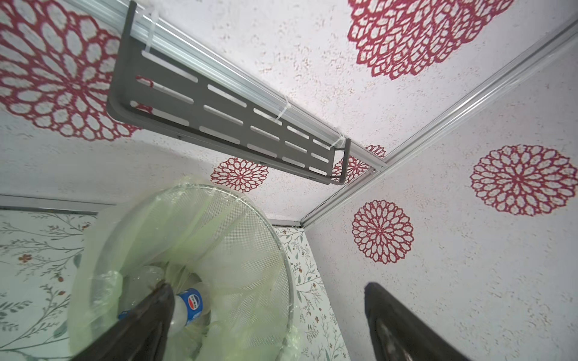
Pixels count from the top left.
Swinging the camera right or left would put the blue label at (190, 307) farther from the centre of view. Which is it?
right

In the camera view, which side of the blue label at (190, 307), right or left, faces toward the gripper?
right

